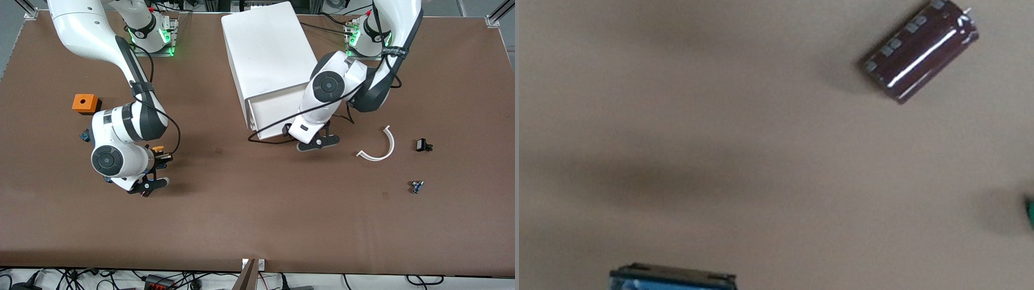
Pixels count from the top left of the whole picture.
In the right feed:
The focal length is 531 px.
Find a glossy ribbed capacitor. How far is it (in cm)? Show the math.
Pixel: (918, 51)
Opposite edges: (900, 26), (939, 70)
Apparent size = √((939 − 900)² + (70 − 26)²) = 59 px
Physical size ≈ 3.0 cm
Distance from the camera = focal length × physical size ÷ apparent size = 531 × 3.0 ÷ 59 = 27.0 cm
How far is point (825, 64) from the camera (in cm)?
29.3
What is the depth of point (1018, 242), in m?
0.336
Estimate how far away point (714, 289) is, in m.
0.145
